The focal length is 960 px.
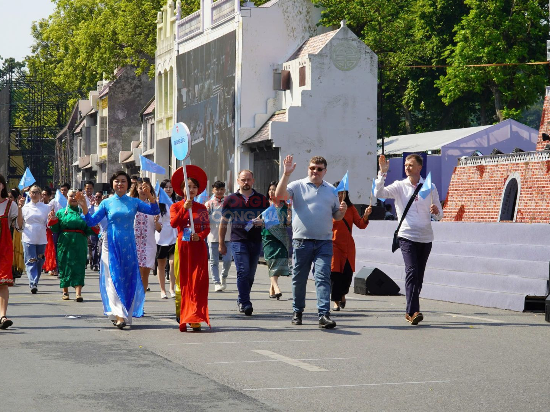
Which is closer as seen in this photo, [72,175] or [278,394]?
[278,394]

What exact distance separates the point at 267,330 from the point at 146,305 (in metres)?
3.73

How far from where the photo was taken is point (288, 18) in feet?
118

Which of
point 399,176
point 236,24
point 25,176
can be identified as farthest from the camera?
point 399,176

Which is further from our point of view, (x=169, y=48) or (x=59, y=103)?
(x=59, y=103)

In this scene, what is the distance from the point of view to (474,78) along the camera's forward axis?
4743 cm

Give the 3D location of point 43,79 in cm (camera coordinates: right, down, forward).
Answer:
(-1640, -900, 6753)

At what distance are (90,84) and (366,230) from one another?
37.5 m

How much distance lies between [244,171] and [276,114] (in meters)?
22.0

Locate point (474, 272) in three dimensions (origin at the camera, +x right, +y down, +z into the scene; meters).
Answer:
(3.03, 1.01, 14.69)

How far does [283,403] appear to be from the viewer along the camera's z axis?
6721 millimetres

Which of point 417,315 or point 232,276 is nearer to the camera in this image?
point 417,315

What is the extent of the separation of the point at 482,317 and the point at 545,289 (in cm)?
107

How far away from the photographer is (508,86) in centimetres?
4847

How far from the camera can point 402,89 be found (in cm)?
5570

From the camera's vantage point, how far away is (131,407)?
21.5 ft

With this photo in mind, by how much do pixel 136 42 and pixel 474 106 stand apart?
19836 millimetres

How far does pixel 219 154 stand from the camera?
125 feet

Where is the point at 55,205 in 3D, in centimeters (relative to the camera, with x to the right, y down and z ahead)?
(-460, 0, 2001)

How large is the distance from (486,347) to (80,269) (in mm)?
8074

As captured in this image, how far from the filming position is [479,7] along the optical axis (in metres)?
47.9

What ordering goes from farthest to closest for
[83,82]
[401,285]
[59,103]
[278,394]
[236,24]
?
[59,103]
[83,82]
[236,24]
[401,285]
[278,394]

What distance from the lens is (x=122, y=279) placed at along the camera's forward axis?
1159 centimetres
